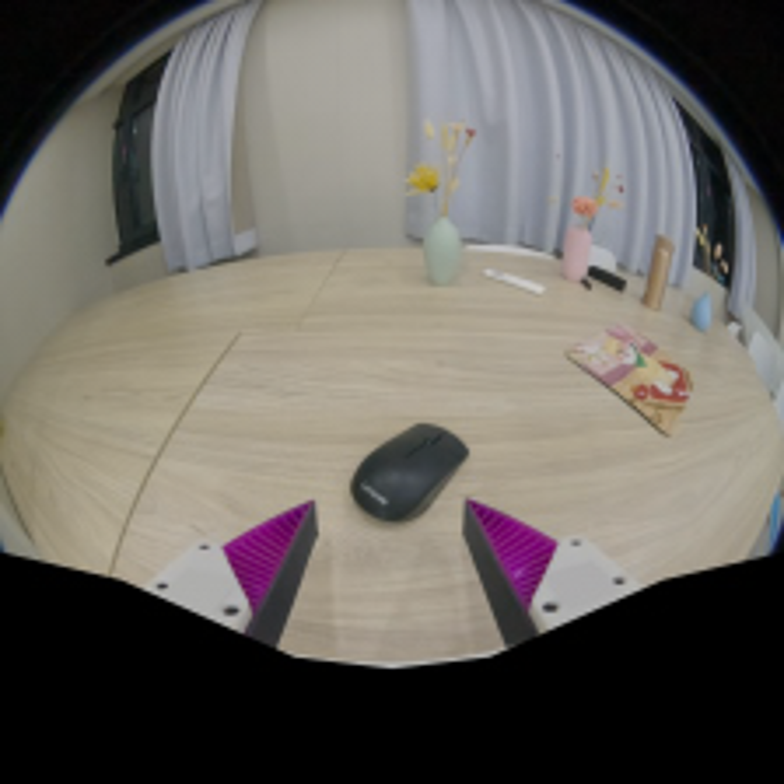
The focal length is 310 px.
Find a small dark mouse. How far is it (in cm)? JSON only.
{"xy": [397, 484], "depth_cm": 21.4}
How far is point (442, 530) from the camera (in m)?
0.213
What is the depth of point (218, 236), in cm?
95.5
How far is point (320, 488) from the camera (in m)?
0.244
